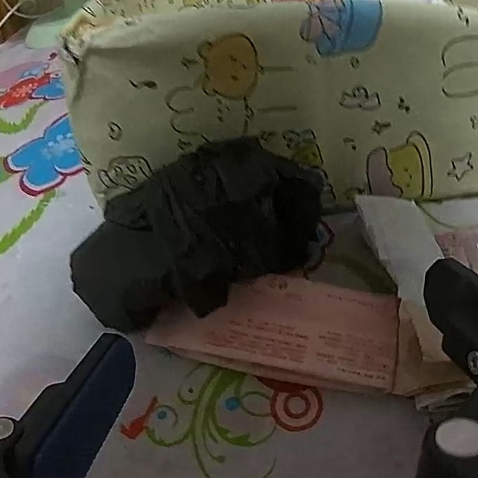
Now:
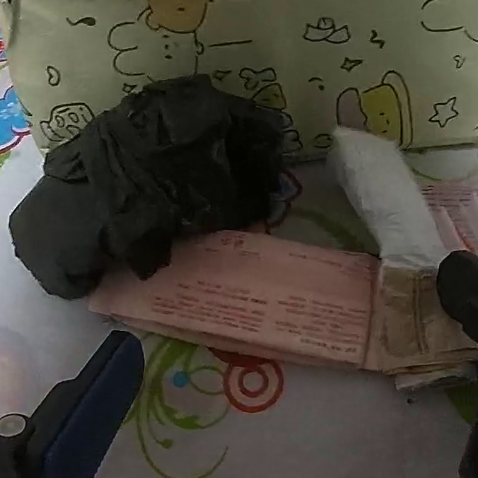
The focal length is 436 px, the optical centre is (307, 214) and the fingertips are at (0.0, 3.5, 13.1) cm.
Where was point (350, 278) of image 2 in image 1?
[379, 316]
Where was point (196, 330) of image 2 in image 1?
[245, 360]
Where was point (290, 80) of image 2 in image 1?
[326, 140]
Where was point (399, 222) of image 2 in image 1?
[416, 269]
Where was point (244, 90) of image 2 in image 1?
[286, 149]
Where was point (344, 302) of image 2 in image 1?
[374, 337]
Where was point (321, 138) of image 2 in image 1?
[352, 191]
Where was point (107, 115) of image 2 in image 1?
[167, 171]
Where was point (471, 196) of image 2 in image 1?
out of view
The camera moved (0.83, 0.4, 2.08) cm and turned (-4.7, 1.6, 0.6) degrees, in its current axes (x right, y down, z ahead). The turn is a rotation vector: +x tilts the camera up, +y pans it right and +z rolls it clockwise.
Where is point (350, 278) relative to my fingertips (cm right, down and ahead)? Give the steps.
Same point in image 1: (379, 316)
Lens distortion: too large to triangulate
Depth by eye ≈ 13.2 cm
Right of the camera = (x − centre x) × depth ÷ focal length = (350 − 307) × 13.2 ÷ 436 = 1.3 cm
Down from the camera = (y − centre y) × depth ÷ focal length = (278 − 214) × 13.2 ÷ 436 = 1.9 cm
From the fingertips = (right, down, depth) − fingertips = (1.3, 1.9, 13.2) − (0.0, 3.5, 13.1) = (1.3, -1.6, 0.1) cm
Between the fingers? maybe
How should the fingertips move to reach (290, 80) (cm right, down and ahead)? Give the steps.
Same point in image 1: (326, 140)
Lens distortion: too large to triangulate
Depth by eye ≈ 14.5 cm
Right of the camera = (x − centre x) × depth ÷ focal length = (290 − 307) × 14.5 ÷ 436 = -0.6 cm
Down from the camera = (y − centre y) × depth ÷ focal length = (80 − 214) × 14.5 ÷ 436 = -4.5 cm
From the fingertips = (right, down, depth) − fingertips = (-0.6, -4.5, 14.5) − (0.0, 3.5, 13.1) = (-0.6, -8.0, 1.4) cm
Between the fingers? no
